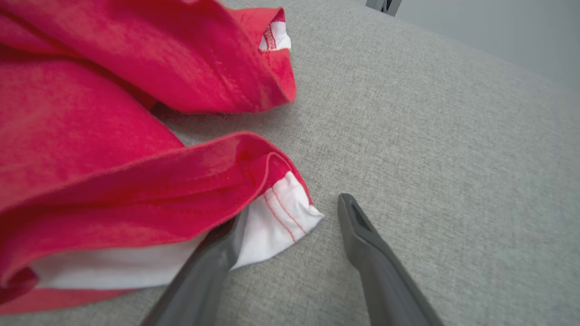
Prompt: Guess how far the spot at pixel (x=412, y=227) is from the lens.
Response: 4.0 in

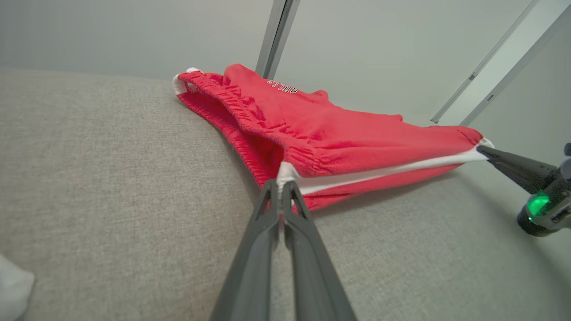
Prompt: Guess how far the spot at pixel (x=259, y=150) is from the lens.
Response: 6.6 in

